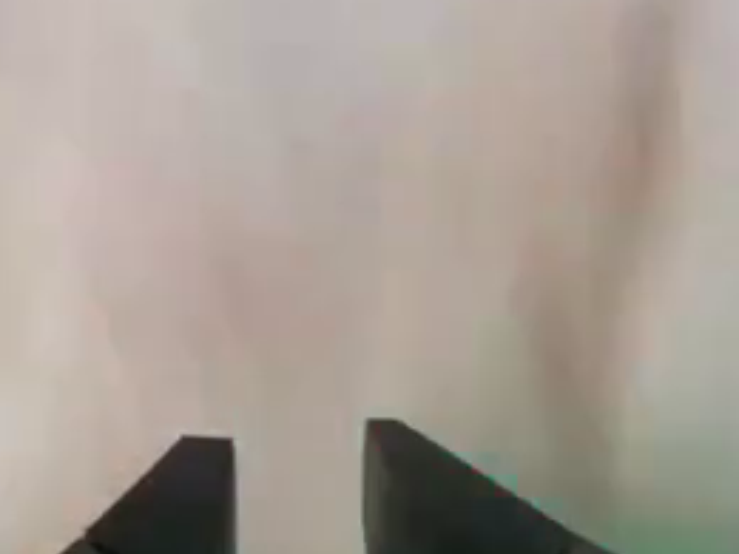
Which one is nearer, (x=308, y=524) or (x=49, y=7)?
(x=49, y=7)

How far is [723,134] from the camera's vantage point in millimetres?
207

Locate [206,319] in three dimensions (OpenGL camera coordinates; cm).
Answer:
(-4.3, -1.1, -23.4)

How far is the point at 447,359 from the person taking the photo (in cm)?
22.8

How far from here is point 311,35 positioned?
0.694ft

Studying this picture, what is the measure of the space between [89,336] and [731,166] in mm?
158

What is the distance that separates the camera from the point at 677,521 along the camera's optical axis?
231 mm

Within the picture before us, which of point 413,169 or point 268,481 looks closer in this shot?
point 413,169

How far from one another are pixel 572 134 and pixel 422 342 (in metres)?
0.059

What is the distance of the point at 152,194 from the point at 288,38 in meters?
0.051

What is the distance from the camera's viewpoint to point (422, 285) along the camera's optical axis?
0.734ft

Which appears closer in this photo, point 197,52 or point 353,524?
point 197,52

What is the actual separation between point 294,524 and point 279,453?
0.021 meters

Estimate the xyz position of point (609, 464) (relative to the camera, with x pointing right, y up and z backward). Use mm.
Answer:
(55, -44, -230)

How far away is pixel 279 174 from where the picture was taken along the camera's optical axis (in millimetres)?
221

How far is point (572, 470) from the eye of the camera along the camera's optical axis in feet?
0.759

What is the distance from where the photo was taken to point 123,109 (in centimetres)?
22.2

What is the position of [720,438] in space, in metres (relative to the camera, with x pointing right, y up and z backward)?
(0.078, -0.037, -0.224)

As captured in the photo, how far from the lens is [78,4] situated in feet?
0.709

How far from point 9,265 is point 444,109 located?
0.396 feet

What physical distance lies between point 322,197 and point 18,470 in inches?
4.82
